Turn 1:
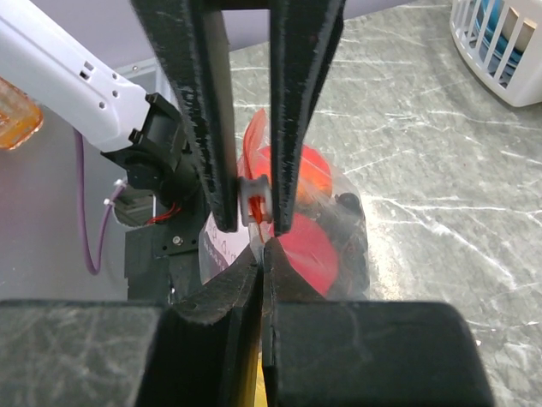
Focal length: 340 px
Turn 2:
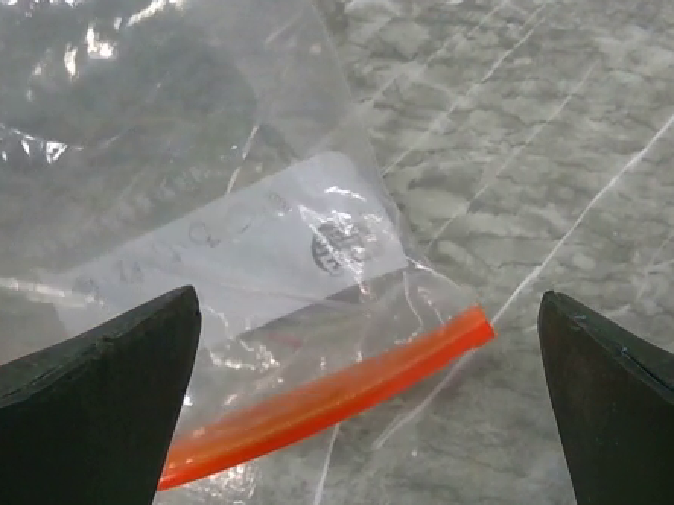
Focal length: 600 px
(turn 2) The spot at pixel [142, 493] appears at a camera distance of 123 mm.
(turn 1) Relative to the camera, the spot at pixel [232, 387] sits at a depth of 66 mm.
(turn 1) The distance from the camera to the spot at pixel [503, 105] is 432 mm.
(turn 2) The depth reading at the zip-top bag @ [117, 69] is 276 mm.
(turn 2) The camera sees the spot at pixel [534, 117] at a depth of 260 mm.
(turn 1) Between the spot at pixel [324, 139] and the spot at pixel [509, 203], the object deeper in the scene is the spot at pixel [324, 139].
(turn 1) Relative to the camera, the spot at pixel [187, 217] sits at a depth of 448 mm.
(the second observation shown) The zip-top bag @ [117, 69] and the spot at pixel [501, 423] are 227 mm apart.
